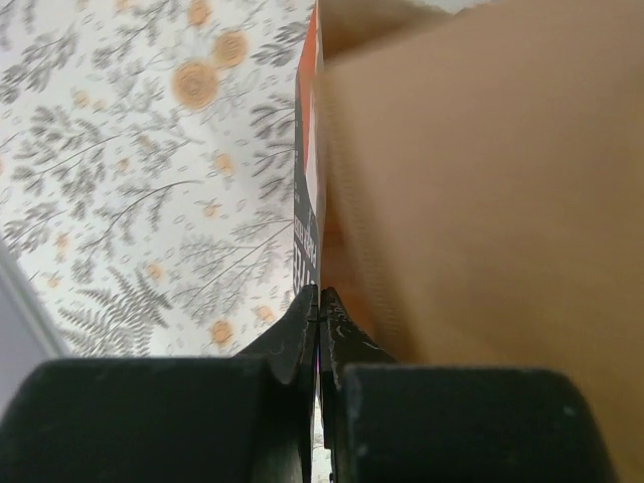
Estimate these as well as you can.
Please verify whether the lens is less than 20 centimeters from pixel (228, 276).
no
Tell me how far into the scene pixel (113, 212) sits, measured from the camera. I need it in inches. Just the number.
13.7
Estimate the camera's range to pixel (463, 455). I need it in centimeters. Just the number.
2.9
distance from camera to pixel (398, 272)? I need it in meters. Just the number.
0.135
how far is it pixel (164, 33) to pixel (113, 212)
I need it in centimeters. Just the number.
15.8
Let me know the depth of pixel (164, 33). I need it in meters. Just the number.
0.316
